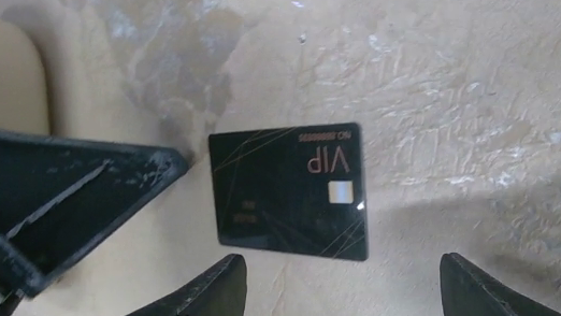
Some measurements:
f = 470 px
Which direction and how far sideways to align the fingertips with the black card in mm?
24 left

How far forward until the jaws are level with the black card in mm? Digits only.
56

